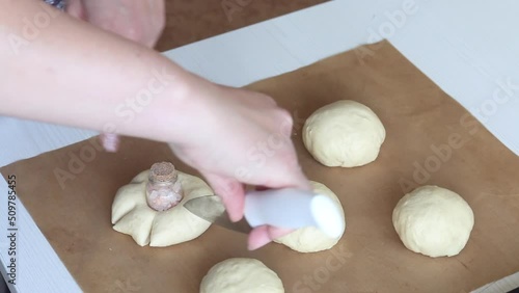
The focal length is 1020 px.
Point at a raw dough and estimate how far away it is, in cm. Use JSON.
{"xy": [156, 220], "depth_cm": 78.2}
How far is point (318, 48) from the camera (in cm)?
95.8
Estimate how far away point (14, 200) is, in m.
0.805
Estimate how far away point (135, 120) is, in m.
0.537
